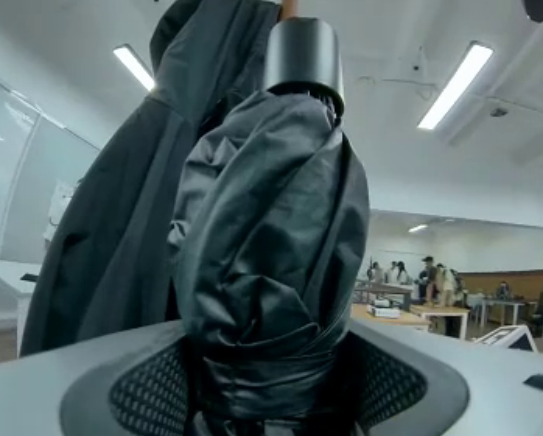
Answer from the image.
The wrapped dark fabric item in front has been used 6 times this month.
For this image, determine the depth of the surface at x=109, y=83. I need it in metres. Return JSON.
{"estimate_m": 2.70}
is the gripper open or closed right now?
can't tell, the fabric hides the jaws
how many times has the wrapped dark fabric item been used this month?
6 times
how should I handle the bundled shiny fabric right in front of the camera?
Grip it gently around the middle and keep the loose folds from snagging.
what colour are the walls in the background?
mostly white
